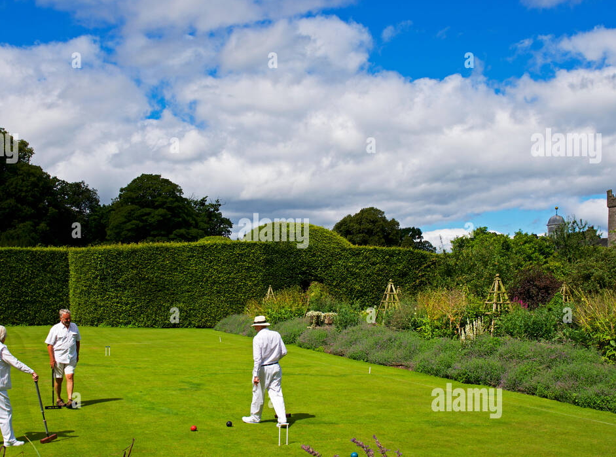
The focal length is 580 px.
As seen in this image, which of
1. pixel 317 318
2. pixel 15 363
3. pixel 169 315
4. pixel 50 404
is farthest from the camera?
pixel 169 315

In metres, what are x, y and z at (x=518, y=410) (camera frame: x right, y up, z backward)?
(3.94, -3.43, -10.93)

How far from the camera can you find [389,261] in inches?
1261

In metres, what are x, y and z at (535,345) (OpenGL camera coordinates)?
(5.52, -2.86, -14.29)

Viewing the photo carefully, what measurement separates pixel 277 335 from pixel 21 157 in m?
45.4

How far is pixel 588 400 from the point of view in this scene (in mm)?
11498

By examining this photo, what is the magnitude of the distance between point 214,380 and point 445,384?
5513 millimetres

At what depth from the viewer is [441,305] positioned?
60.8 ft

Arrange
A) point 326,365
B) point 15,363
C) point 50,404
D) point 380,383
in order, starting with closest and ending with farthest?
1. point 15,363
2. point 50,404
3. point 380,383
4. point 326,365

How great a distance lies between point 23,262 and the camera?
2949 cm

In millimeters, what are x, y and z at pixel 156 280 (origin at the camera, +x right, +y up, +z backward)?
(-7875, -2717, -29554)

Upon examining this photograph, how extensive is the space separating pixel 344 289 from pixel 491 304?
42.2 ft

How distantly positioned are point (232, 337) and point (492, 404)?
14.8 metres

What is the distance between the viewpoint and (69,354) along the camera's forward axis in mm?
10682

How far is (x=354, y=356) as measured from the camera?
1827 centimetres

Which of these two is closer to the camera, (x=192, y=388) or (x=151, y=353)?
(x=192, y=388)

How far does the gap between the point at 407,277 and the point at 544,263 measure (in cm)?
1245

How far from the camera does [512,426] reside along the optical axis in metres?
9.65

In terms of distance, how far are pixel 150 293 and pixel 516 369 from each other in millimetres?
20557

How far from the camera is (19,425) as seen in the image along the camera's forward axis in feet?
29.6

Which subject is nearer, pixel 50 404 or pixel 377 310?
pixel 50 404

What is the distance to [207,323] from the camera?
96.6ft

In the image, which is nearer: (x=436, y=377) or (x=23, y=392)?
(x=23, y=392)
